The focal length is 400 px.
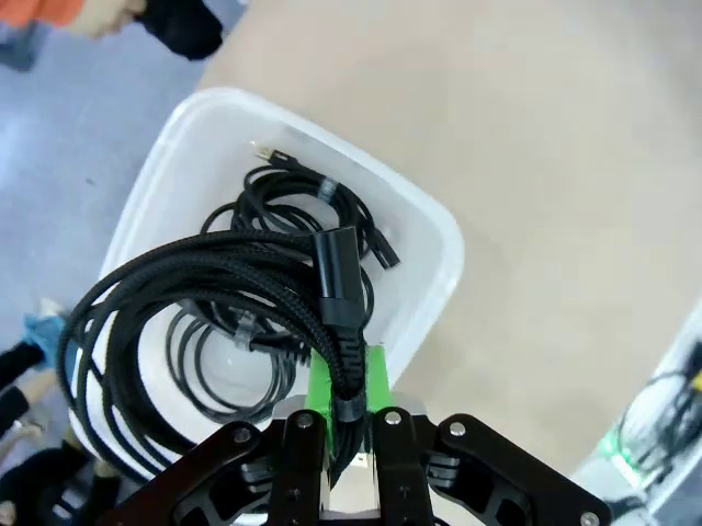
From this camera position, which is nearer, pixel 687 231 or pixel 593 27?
pixel 593 27

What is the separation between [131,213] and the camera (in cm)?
23.6

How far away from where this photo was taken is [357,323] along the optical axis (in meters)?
0.127

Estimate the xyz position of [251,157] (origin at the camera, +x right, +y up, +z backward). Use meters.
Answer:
(-0.085, 0.097, -0.323)

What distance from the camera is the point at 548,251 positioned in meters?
0.350

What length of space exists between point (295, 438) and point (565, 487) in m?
0.069

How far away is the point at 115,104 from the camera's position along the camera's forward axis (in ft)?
3.718

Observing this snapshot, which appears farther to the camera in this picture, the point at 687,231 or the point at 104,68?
the point at 104,68

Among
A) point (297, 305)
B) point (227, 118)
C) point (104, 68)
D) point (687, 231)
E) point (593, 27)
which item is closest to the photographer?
point (297, 305)

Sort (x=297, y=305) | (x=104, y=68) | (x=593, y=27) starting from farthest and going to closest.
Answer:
(x=104, y=68)
(x=593, y=27)
(x=297, y=305)

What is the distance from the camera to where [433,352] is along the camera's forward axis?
375 millimetres

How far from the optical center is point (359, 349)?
0.430 feet

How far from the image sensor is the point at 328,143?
22.3 centimetres

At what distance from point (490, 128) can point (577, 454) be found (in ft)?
1.311

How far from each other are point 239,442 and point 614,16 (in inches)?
18.90

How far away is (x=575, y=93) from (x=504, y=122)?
0.283 ft

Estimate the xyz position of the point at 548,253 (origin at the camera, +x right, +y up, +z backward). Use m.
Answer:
(0.190, 0.016, -0.351)

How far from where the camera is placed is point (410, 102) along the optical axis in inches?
12.78

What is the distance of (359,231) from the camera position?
303mm

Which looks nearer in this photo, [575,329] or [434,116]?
[434,116]

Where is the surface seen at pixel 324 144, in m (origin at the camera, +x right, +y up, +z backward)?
(-0.016, 0.074, -0.223)

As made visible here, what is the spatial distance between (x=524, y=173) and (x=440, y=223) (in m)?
0.160

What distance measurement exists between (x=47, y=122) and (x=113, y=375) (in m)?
1.604
